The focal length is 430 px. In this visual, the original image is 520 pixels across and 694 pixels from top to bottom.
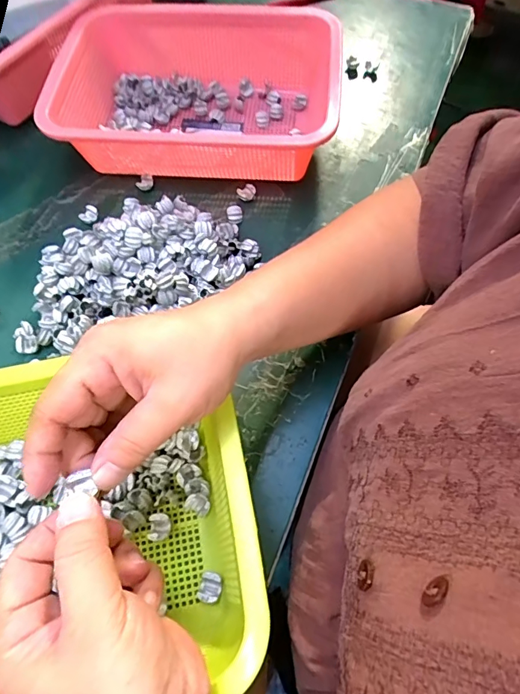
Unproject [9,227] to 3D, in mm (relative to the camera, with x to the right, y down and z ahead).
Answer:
(-242, -116, 421)

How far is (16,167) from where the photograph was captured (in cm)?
44.5

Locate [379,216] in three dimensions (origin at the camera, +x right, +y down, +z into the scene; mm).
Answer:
(80, -87, 287)

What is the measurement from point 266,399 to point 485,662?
0.717 ft

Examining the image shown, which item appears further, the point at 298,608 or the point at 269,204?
the point at 269,204

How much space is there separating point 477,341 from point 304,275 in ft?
0.33

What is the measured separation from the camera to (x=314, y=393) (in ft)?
1.11

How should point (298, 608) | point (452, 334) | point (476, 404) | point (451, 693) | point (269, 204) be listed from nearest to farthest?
point (451, 693)
point (476, 404)
point (452, 334)
point (298, 608)
point (269, 204)

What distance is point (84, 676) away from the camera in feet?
0.52

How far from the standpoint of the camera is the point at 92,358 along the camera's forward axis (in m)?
0.20

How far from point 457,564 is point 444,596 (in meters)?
0.01

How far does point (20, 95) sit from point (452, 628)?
56.1cm

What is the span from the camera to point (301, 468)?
0.32 m

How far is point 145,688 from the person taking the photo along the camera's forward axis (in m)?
0.16

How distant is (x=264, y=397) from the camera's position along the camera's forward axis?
339mm

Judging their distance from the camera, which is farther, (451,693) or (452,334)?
(452,334)

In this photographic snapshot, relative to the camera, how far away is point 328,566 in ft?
0.86

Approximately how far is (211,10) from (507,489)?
51.1cm

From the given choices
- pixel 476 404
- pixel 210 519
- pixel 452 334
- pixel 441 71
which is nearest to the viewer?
pixel 476 404

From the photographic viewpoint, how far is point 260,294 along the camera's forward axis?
236 millimetres

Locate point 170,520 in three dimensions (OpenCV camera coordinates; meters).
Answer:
(-0.061, 0.119, 0.301)

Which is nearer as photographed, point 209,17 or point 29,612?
point 29,612

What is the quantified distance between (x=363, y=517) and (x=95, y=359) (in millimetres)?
148
